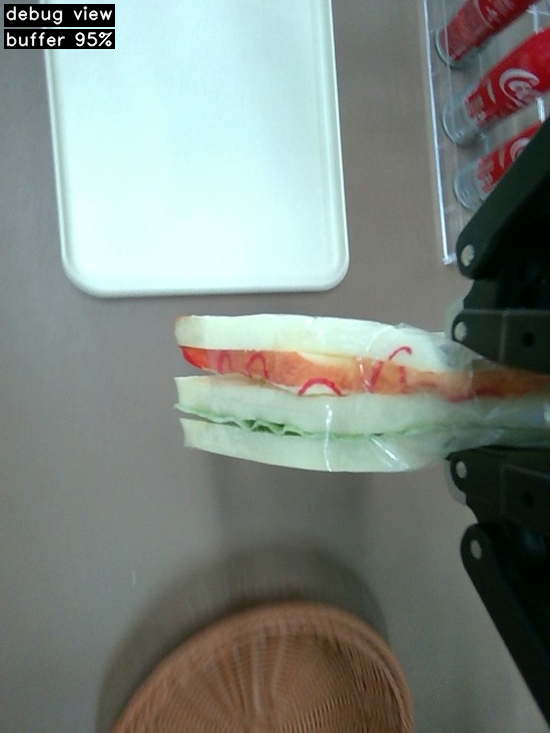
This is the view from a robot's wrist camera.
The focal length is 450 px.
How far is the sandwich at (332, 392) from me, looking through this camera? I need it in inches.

5.6 inches

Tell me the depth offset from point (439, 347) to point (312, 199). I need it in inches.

12.6 inches

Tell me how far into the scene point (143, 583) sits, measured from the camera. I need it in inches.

15.7 inches

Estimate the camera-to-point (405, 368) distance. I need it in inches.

5.2 inches

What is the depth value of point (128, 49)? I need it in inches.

15.3 inches

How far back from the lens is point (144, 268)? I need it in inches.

15.5 inches

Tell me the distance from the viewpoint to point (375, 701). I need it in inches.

17.6 inches

